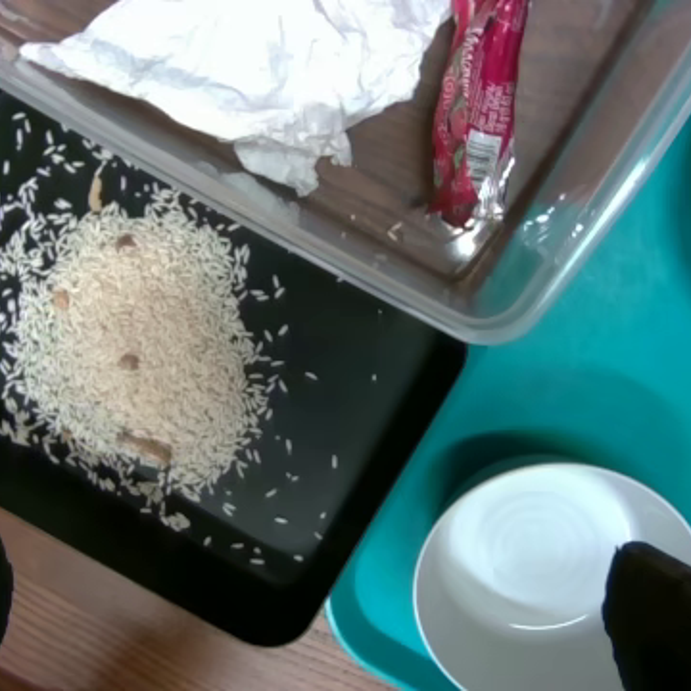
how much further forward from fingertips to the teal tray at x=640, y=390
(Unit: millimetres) 180 millimetres
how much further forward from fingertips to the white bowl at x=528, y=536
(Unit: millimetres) 160 millimetres
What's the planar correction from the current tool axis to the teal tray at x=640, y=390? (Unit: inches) Right by 6.0 inches; down by 3.0 inches
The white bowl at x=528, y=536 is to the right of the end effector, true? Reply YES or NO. YES
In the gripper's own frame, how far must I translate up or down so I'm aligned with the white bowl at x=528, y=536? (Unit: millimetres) Down by 147 millimetres
